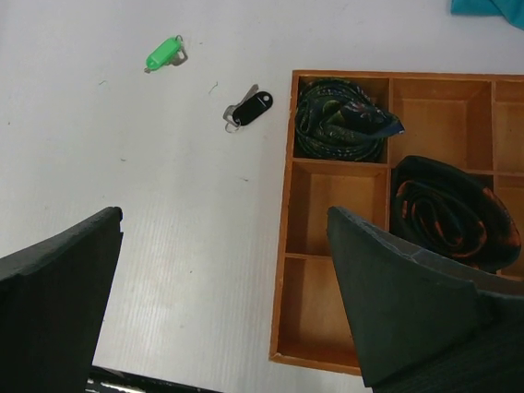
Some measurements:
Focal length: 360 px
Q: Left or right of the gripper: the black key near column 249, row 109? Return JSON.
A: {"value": "right"}
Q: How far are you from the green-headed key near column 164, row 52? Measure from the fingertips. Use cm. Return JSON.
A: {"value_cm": 31.5}
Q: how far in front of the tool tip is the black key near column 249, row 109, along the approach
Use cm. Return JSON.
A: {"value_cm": 21.4}
